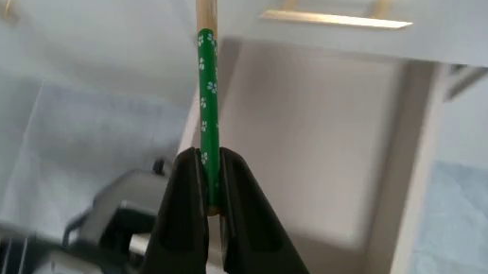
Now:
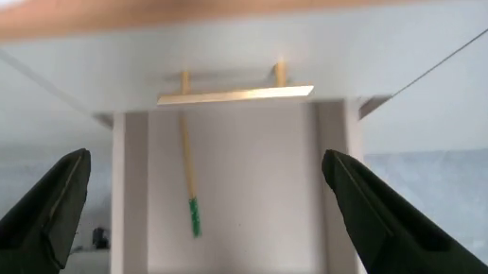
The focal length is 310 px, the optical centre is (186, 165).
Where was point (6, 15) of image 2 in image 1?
out of view
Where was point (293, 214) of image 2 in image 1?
[351, 179]
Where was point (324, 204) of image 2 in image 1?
[386, 176]
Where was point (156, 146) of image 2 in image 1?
[238, 86]
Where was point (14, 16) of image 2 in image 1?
out of view
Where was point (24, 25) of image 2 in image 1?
out of view
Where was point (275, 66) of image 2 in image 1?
[380, 0]
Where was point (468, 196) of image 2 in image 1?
out of view
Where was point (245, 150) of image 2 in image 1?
[321, 108]
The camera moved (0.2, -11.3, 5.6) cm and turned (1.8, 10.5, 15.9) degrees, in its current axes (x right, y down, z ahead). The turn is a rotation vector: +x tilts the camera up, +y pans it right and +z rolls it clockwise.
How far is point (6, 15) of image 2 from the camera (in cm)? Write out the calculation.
Same point in image 1: out of view, so can't triangulate
Depth ≈ 22.2 cm
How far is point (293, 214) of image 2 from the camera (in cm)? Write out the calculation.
Same point in image 1: (351, 179)
Lens distortion: small
Without the rotation = (351, 179) rotated by (-1.8, -10.5, -15.9) degrees = (284, 152)
Parallax in y = 152 − 214 = -62 px
Pixels from centre = 152 − 165 = -13 px
Depth = (focal length × move down − pixels from centre × move ahead) / parallax = (310 × (-11.3) − (-13) × 5.6) / (-62) = (-3503 − (-72.8)) / (-62) = -3430.2 / (-62) = 55.3 cm
